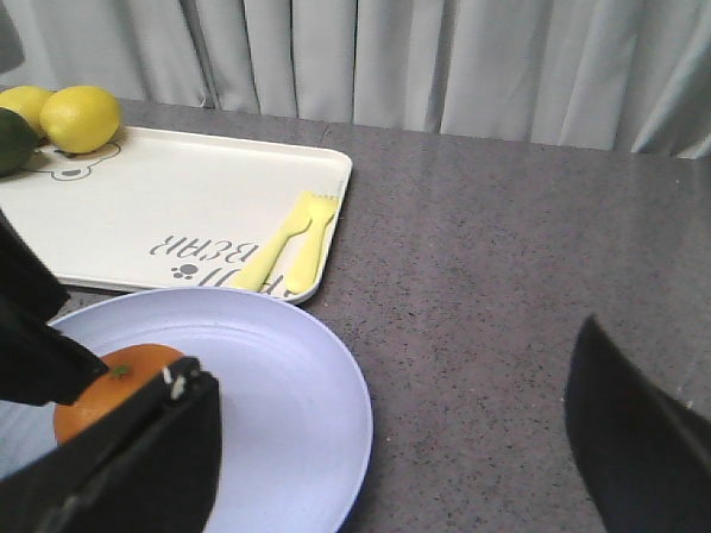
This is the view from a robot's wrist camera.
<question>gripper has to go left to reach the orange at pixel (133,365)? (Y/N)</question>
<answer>Y</answer>
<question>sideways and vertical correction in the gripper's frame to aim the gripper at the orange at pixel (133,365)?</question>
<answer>0.128 m left, 0.098 m down</answer>
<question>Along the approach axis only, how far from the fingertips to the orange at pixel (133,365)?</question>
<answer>about 0.160 m</answer>
